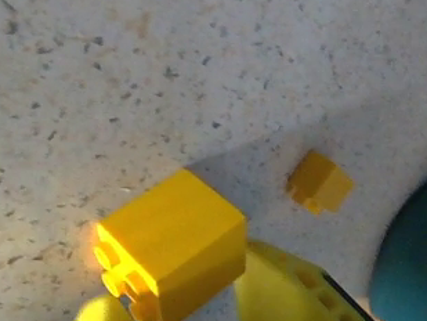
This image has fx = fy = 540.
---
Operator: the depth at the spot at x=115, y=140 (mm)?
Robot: 162 millimetres.
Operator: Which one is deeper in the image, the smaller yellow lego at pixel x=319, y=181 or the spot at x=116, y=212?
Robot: The smaller yellow lego at pixel x=319, y=181.
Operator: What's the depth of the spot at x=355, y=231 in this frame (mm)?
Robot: 358 millimetres.
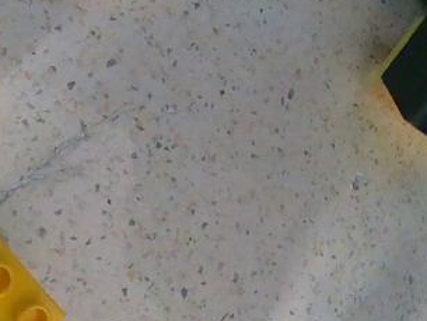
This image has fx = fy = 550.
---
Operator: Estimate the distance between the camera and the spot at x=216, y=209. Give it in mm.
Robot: 234 millimetres.
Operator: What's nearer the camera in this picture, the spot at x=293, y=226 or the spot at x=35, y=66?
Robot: The spot at x=35, y=66.
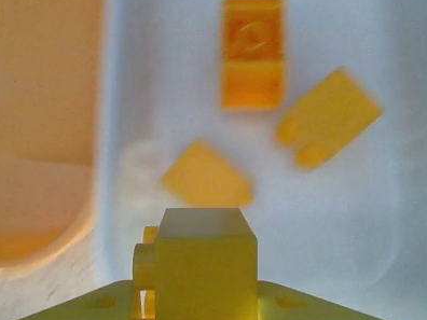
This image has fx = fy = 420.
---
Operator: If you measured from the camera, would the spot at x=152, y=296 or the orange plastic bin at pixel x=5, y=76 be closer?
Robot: The spot at x=152, y=296.
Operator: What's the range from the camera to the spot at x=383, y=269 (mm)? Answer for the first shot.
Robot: 417 millimetres.
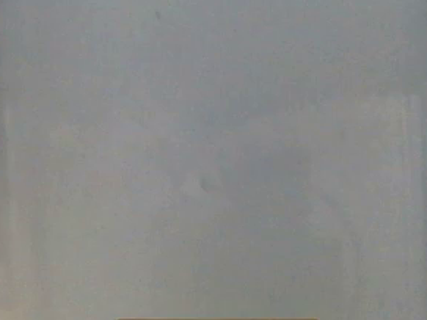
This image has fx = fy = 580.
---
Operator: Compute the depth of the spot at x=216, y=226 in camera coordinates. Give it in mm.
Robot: 180 millimetres.
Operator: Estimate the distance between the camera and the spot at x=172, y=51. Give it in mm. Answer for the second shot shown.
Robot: 221 millimetres.
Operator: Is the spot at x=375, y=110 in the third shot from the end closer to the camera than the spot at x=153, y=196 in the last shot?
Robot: No.
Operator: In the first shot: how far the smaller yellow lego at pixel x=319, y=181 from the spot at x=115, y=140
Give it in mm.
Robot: 116 millimetres.
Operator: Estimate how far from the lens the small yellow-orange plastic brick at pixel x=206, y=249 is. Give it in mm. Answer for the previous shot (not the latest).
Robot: 77 millimetres.
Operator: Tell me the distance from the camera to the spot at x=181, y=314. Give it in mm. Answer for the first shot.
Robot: 178 millimetres.
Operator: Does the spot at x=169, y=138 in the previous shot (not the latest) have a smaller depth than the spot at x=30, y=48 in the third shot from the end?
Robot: No.
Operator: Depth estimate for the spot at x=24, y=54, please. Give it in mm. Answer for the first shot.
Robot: 126 millimetres.
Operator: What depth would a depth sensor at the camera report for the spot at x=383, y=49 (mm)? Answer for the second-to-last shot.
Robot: 250 millimetres.
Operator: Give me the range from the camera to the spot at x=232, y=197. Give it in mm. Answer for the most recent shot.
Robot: 179 millimetres.
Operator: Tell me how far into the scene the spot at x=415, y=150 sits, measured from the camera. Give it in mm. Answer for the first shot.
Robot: 355 millimetres.
